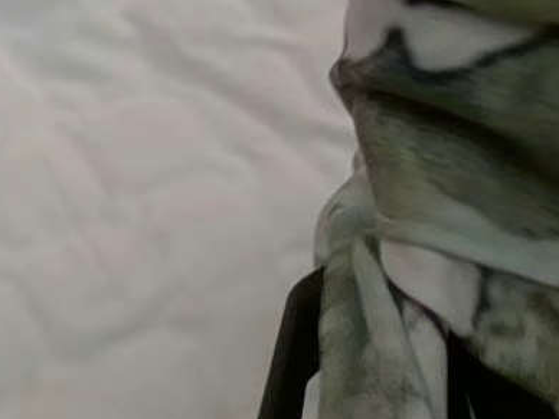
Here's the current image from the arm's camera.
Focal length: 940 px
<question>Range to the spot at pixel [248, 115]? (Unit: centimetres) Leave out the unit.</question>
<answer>50.6</answer>
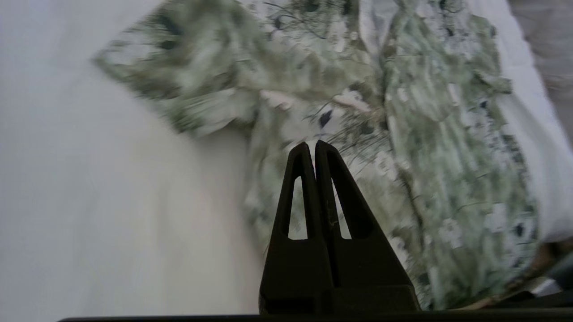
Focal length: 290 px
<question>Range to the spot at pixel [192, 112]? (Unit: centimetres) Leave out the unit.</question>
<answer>28.1</answer>
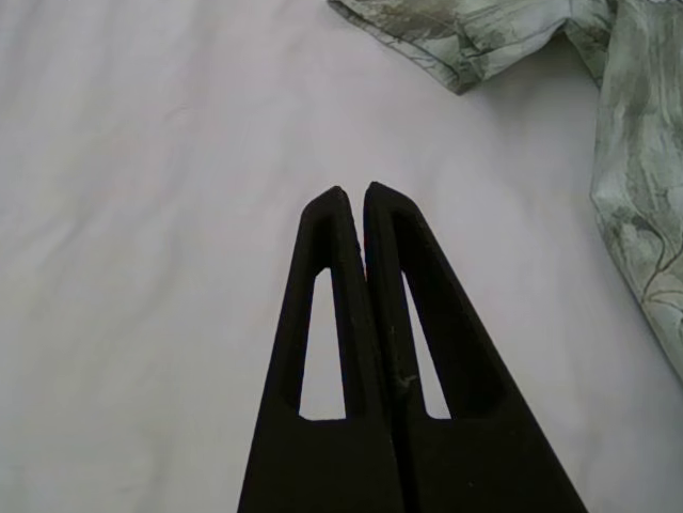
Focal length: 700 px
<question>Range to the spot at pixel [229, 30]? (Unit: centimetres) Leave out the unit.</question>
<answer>44.2</answer>
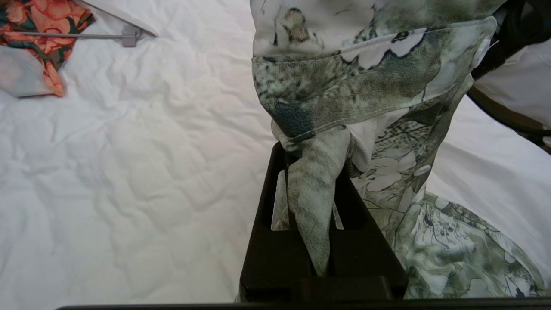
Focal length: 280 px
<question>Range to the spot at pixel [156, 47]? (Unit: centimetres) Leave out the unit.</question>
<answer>63.7</answer>
